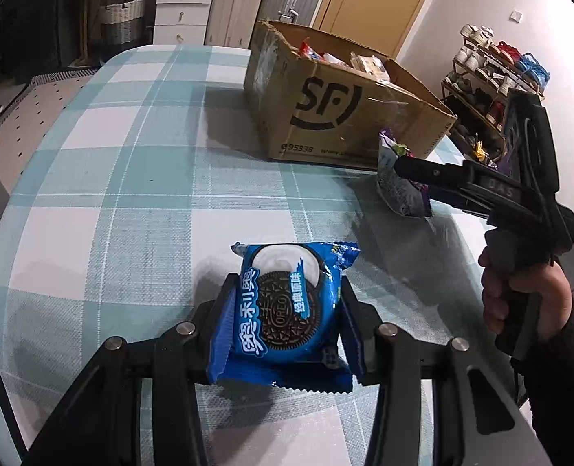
(1) What's the range from the camera to point (345, 174)? Measure in millimeters.
Solution: 284 mm.
(2) Point (429, 368) vs point (278, 222): is the first one nearer the camera? Reply YES or NO.
Solution: YES.
(3) Judging by depth only, is point (108, 307) nearer to the viewer than point (408, 314)? Reply YES or NO.
Solution: YES.
(4) Camera distance of point (269, 401)? Measure in millimeters.
Solution: 138 mm.
(5) Depth reading at point (401, 402)? Measure in millimeters.
Solution: 48 mm.
(6) Calculate the distance from point (278, 222) to point (108, 307). Measure in millimeters.
Solution: 158 mm.
